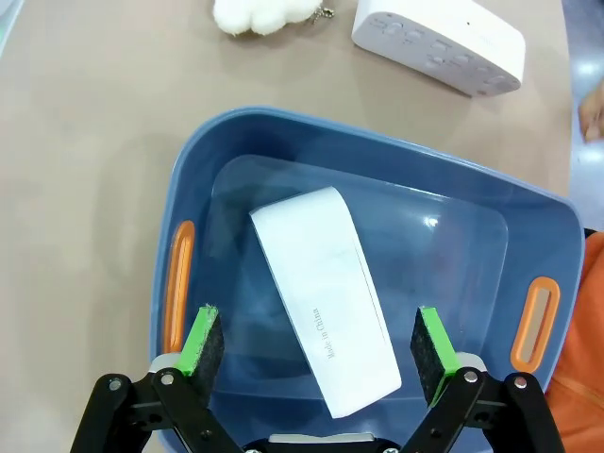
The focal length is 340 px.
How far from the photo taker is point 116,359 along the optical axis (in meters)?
0.23

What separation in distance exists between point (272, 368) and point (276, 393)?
23mm

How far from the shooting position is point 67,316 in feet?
0.73

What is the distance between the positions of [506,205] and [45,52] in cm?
40.0

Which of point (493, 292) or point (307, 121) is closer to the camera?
point (307, 121)

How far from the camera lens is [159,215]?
230 millimetres

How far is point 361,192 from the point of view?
247 millimetres

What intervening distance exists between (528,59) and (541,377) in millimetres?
316

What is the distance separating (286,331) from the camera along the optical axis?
0.25m

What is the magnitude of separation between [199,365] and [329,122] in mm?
115

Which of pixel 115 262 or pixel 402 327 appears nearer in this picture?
pixel 115 262

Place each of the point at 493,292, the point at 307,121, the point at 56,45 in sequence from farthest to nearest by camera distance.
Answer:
the point at 493,292 → the point at 56,45 → the point at 307,121

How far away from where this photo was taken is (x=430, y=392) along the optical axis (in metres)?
0.11

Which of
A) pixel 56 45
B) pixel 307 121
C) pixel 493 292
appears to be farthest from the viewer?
pixel 493 292

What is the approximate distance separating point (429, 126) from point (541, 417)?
9.53 inches

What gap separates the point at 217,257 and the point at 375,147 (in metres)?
0.13

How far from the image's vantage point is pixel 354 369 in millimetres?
176

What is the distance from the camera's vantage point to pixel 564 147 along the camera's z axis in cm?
29.5

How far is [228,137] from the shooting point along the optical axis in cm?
17.1

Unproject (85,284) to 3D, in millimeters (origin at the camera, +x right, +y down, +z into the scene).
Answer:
(-165, 39, 223)

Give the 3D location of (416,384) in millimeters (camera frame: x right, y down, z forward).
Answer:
(101, 135, 273)

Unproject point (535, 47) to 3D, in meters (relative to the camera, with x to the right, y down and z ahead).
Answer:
(0.262, -0.208, 0.280)

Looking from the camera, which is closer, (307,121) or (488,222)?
(307,121)
